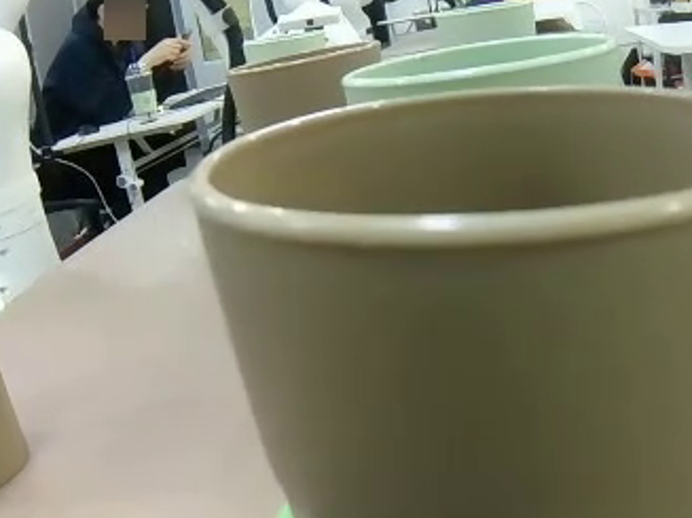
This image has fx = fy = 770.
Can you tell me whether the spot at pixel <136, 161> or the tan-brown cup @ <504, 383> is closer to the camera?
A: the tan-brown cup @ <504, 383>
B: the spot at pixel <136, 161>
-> A: the tan-brown cup @ <504, 383>
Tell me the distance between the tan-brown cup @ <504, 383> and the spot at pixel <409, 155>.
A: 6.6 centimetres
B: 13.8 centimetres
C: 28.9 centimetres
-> A: 6.6 centimetres
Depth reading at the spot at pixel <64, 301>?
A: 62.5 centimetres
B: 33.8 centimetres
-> A: 62.5 centimetres
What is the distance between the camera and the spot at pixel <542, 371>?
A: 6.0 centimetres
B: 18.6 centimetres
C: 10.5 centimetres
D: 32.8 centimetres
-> A: 6.0 centimetres
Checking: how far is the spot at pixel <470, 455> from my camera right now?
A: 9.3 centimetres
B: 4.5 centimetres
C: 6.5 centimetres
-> C: 6.5 centimetres
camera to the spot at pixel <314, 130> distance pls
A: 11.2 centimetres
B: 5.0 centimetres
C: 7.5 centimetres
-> A: 11.2 centimetres
